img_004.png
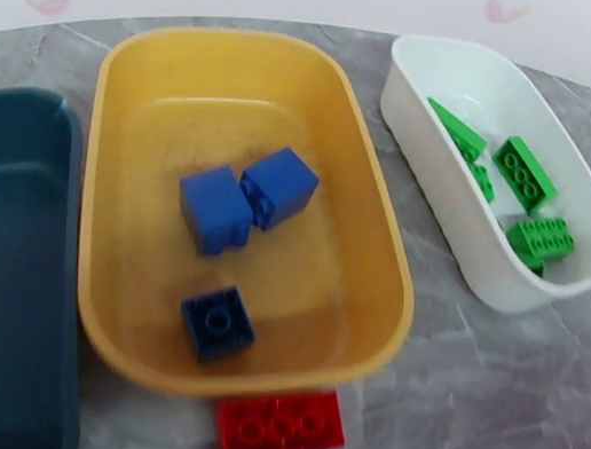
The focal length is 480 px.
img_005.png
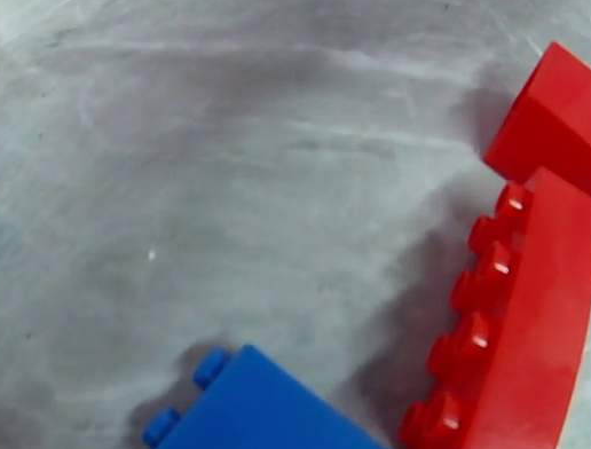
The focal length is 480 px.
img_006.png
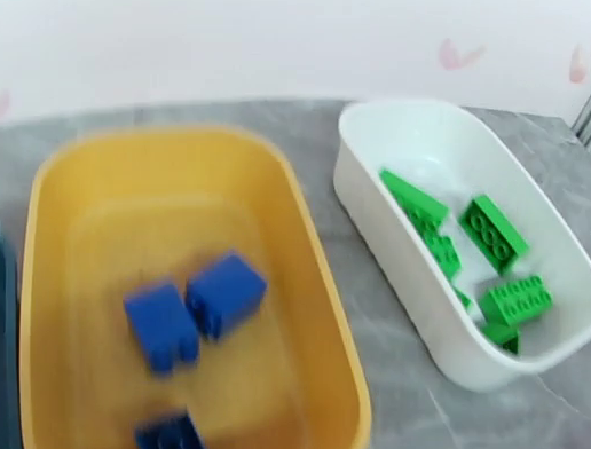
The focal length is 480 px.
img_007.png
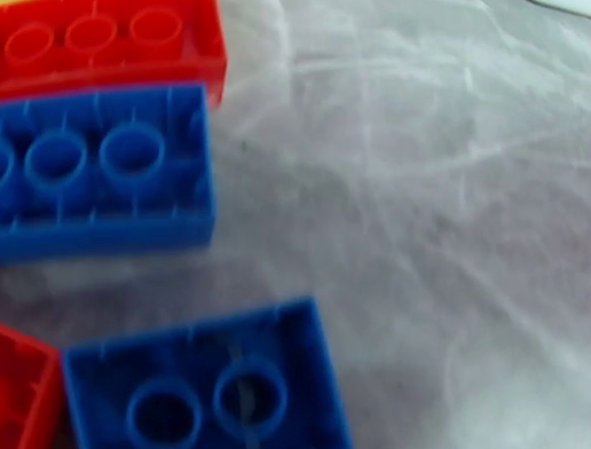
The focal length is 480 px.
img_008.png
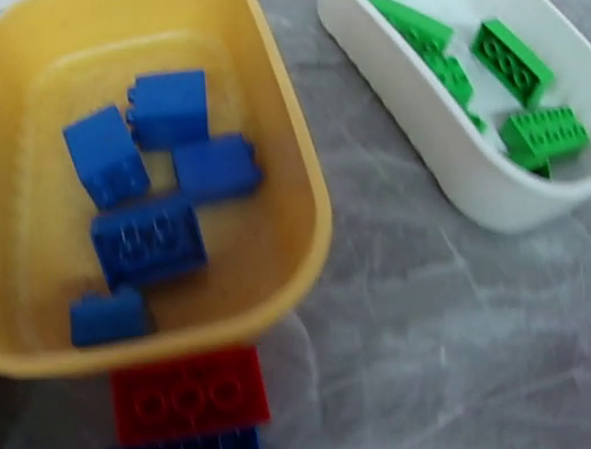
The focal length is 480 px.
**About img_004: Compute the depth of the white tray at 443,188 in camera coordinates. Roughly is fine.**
33 centimetres.

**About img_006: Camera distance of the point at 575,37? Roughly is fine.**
51 centimetres.

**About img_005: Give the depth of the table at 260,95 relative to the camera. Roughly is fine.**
13 centimetres.

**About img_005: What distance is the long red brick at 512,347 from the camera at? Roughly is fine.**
8 centimetres.

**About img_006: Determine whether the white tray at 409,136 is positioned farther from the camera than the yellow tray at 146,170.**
Yes.

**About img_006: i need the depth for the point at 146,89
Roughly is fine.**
42 centimetres.

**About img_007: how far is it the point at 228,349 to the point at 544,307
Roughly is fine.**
10 centimetres.

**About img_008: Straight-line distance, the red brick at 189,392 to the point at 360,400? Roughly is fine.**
8 centimetres.

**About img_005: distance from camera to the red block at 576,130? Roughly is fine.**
10 centimetres.

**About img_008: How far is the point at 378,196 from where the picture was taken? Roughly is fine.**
26 centimetres.

